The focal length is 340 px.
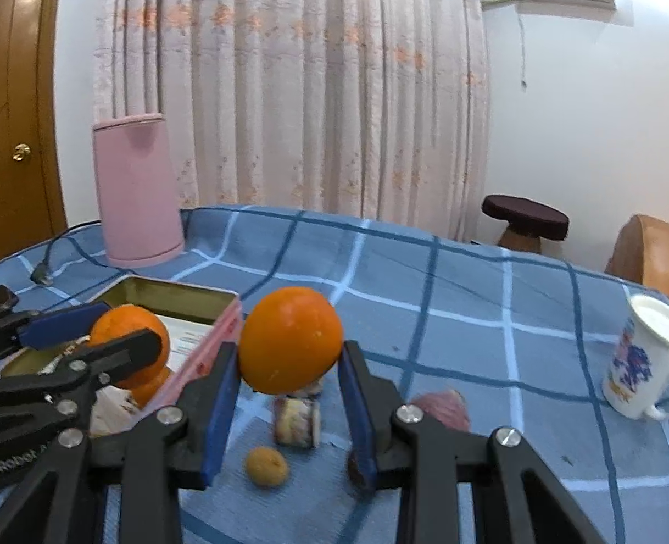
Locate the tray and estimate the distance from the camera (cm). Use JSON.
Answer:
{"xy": [219, 324], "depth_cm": 26.2}

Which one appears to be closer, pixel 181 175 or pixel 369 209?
pixel 181 175

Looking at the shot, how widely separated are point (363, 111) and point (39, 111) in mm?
1357

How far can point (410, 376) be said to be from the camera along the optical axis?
11.25 inches

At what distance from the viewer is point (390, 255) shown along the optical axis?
0.441 metres

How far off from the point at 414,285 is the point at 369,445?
1.155 ft

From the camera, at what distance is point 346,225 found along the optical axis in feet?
1.569

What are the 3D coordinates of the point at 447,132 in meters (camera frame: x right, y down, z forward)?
(0.759, -0.889, 1.964)

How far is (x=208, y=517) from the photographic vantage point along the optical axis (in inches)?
5.86

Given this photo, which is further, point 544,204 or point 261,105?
point 544,204

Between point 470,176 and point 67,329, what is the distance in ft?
8.223

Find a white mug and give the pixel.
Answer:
[648, 365]

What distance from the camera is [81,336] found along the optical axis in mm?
143

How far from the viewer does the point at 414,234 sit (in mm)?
456

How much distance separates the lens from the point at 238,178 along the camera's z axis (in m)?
1.195

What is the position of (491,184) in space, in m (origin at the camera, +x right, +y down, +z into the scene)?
(1.233, -0.658, 2.339)

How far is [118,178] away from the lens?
1.274ft

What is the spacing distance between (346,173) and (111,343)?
144.0cm

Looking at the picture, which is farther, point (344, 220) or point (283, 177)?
point (283, 177)
